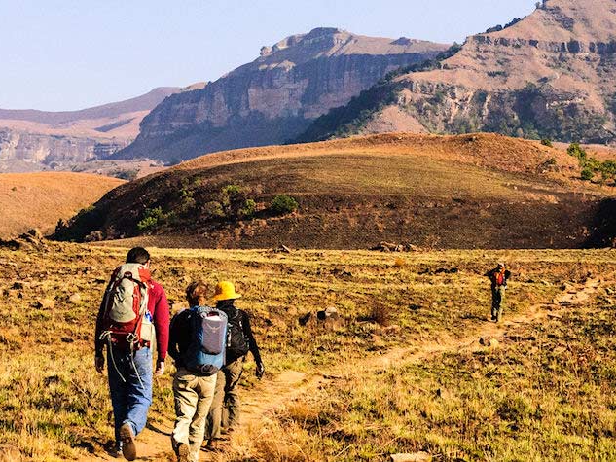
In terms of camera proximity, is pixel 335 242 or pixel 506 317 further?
pixel 335 242

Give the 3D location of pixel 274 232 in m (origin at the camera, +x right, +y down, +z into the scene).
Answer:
(-2.67, 0.16, 60.80)

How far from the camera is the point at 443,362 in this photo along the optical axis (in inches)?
655

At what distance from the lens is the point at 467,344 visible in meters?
19.2

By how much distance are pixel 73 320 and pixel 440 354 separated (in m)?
9.72

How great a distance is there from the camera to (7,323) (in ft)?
63.1

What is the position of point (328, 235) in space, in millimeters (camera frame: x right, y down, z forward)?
(1691, 393, 58979)

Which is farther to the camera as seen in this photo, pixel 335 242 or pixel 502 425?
pixel 335 242

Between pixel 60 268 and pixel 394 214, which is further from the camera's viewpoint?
pixel 394 214

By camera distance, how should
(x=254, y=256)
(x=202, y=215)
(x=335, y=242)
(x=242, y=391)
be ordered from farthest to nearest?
(x=202, y=215)
(x=335, y=242)
(x=254, y=256)
(x=242, y=391)

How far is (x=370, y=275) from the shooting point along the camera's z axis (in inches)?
1297

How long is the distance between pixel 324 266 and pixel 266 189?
37357 millimetres

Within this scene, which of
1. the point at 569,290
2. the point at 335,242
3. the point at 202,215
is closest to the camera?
the point at 569,290

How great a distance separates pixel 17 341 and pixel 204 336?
1007cm

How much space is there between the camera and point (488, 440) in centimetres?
1023

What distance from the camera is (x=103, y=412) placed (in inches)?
425

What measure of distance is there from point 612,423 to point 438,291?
55.7ft

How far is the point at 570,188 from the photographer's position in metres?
70.6

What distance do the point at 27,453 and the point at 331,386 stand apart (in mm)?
6207

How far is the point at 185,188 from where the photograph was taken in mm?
79005

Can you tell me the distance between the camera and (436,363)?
1653 cm

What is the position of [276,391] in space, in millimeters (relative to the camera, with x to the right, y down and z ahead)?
(-553, 2925, 13417)

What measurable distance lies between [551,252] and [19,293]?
115 feet
